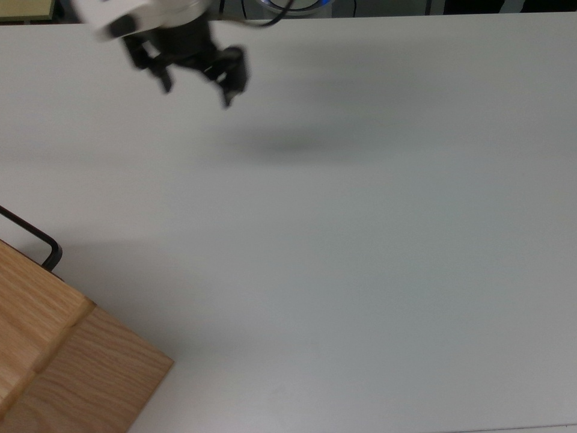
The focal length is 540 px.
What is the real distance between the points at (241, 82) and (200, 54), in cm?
6.4
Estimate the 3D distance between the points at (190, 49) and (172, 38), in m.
0.027
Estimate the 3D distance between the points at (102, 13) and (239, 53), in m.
0.158
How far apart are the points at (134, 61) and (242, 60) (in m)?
0.139
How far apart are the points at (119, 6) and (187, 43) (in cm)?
8.5
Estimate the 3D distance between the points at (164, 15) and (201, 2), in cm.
4.1
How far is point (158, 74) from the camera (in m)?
0.678
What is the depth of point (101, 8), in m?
0.504
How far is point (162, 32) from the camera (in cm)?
55.2
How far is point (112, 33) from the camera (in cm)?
51.8
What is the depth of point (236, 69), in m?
0.622
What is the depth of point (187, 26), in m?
0.554
